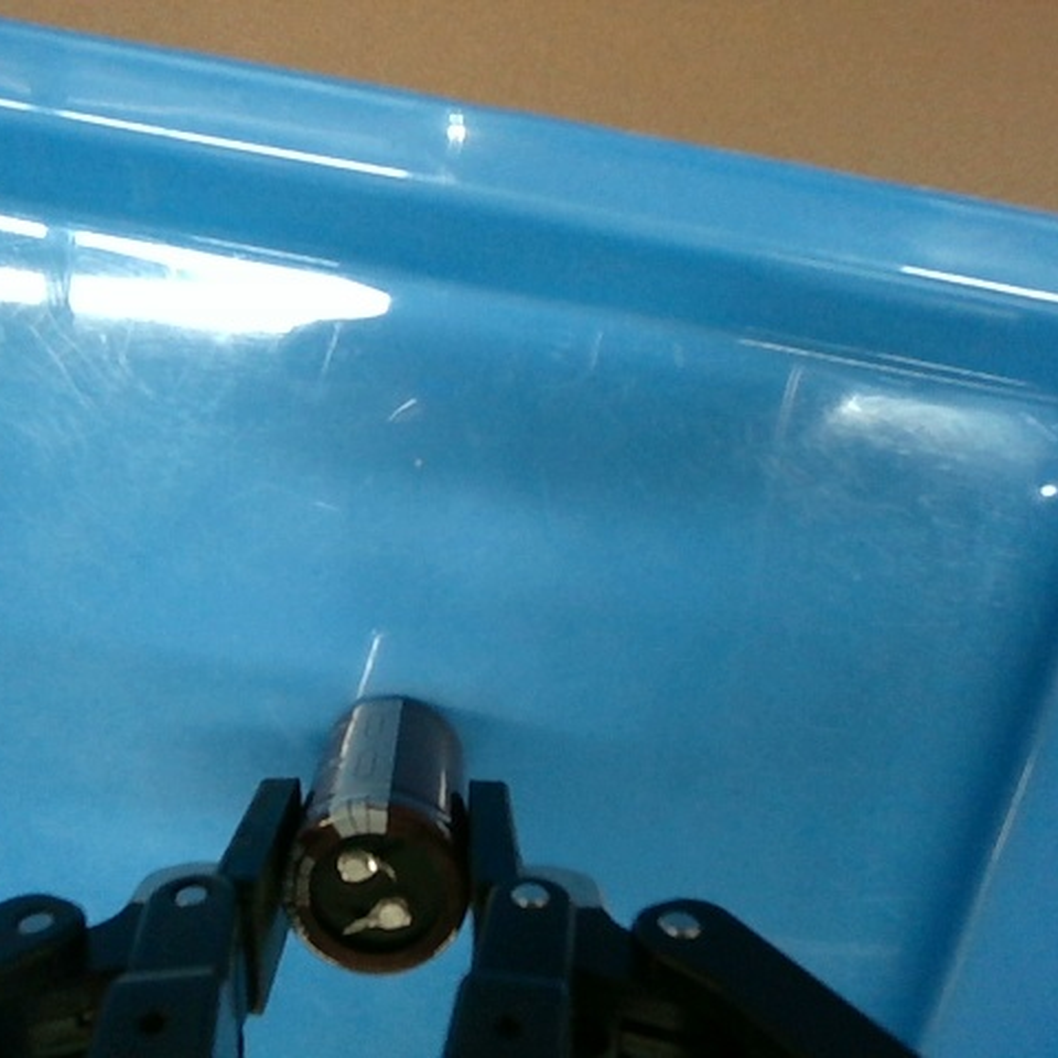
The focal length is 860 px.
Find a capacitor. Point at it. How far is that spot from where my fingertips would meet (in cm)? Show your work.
Where the fingertips would meet: at (381, 861), depth ≈ 16.4 cm
Capacitor: at (375, 880), depth ≈ 13.3 cm
Ahead = object depth - fingertip depth = 13.3 - 16.4 = -3.1 cm
Right of the fingertips ≈ 0.1 cm
Down from the fingertips ≈ -0.9 cm
Straight-line distance = √(ahead² + right² + down²) = √((-3.1)² + 0.1² + (-0.9)²) = 3.2 cm
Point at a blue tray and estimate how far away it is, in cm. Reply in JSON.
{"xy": [179, 402], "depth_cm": 16.4}
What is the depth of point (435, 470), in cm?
16.6
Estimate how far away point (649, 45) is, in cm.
14.9
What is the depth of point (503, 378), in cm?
16.1
